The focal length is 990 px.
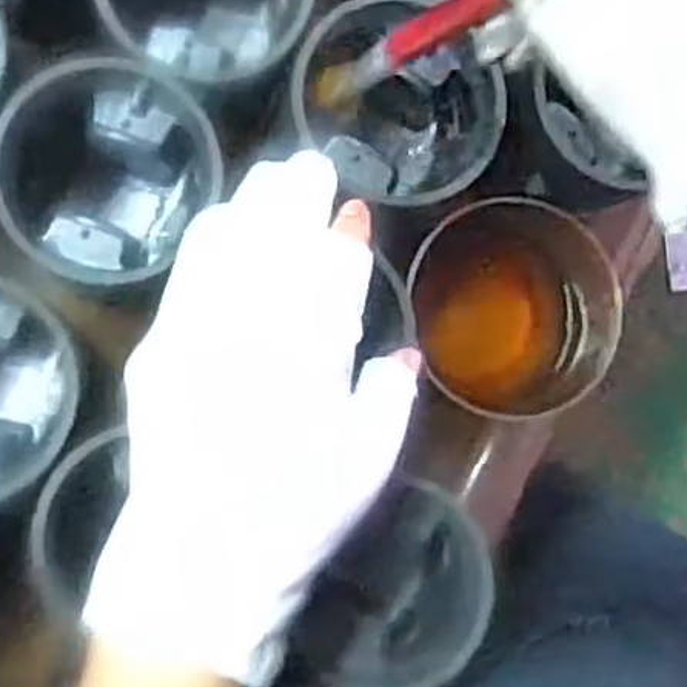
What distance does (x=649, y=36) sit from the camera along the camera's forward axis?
0.298 m

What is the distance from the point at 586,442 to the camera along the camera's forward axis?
53.87 inches

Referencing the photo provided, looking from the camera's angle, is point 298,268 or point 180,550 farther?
point 298,268

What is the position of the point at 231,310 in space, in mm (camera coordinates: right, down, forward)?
(-42, -13, 372)

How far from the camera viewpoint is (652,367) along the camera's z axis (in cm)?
138.9

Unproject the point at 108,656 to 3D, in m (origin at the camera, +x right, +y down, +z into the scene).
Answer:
(-0.074, 0.098, 0.313)

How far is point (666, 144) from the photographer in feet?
1.017

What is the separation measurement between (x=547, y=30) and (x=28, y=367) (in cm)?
27.3

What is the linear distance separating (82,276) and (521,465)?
0.853 ft

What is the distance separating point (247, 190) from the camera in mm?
394

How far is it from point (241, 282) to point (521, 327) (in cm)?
19.5

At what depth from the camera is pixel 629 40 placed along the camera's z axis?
29.9 centimetres

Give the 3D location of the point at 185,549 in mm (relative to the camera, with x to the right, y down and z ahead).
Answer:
(-52, 68, 330)

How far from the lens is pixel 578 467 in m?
1.379

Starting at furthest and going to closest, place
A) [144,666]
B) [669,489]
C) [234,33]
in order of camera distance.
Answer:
[669,489] > [234,33] > [144,666]

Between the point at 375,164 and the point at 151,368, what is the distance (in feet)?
0.457

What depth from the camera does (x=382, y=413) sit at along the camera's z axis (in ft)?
1.193

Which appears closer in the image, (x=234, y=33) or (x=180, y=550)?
(x=180, y=550)

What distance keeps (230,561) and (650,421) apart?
1179 mm

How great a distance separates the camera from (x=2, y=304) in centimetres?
39.9

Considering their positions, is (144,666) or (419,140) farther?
(419,140)

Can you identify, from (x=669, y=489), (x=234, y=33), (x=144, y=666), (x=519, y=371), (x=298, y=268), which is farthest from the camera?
(x=669, y=489)
